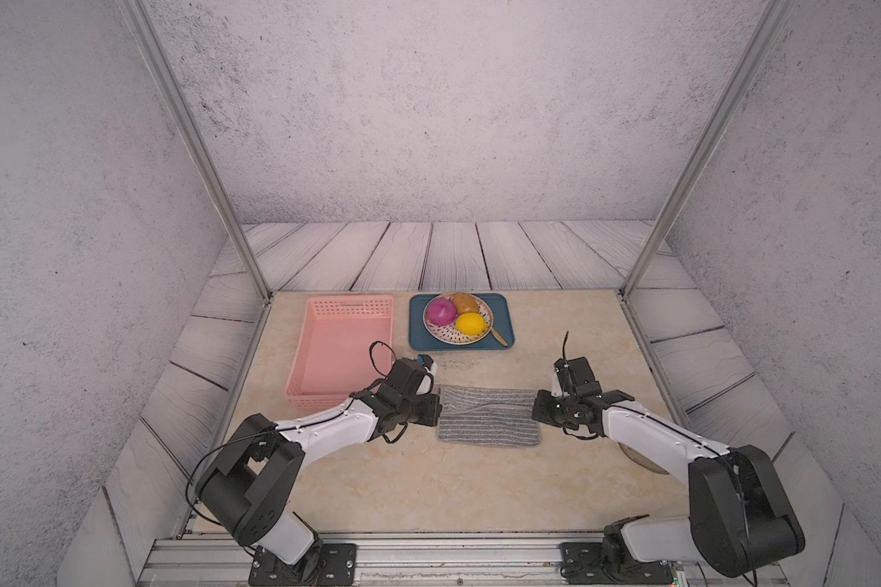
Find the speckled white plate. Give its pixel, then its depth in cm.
(459, 318), 111.1 cm
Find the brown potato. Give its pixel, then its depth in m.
(464, 302), 1.144 m
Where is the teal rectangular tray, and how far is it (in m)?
(500, 304), 1.187 m
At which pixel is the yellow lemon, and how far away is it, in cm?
(472, 323), 109.5 cm
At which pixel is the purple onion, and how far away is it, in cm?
(441, 310), 109.5 cm
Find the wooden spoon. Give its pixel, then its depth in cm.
(494, 332), 112.7 cm
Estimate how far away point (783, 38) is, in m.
0.721
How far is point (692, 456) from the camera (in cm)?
47.3
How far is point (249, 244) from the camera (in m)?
1.130
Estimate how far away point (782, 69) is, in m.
0.721
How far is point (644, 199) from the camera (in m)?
1.028
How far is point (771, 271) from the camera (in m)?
0.754
